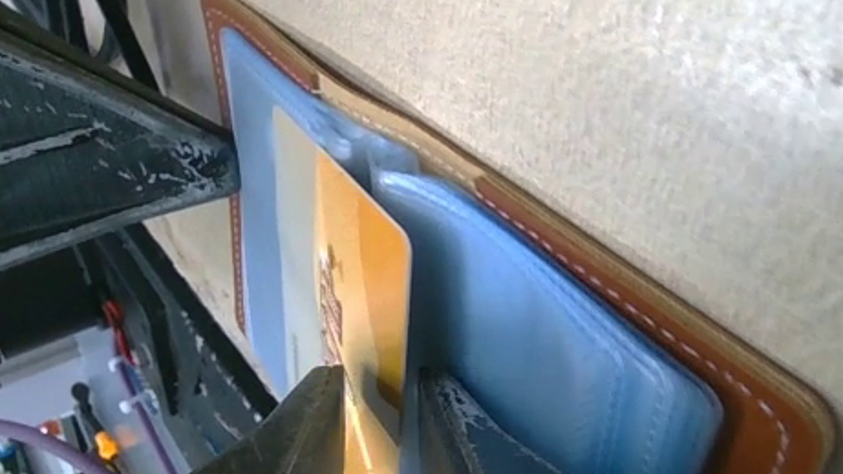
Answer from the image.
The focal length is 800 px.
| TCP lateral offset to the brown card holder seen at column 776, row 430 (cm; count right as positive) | 4.4 |
